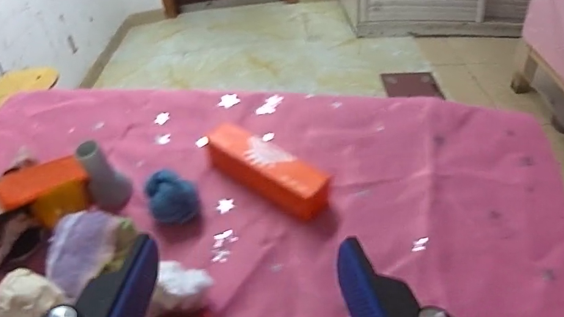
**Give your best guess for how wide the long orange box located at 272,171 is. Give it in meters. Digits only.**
0.034

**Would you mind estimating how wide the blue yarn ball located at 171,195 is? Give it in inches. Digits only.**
1.3

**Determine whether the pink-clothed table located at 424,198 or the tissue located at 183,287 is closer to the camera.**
tissue

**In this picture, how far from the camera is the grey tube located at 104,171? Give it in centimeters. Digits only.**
24.8

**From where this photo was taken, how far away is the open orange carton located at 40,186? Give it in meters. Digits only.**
0.226

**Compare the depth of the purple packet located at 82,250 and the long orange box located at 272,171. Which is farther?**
long orange box

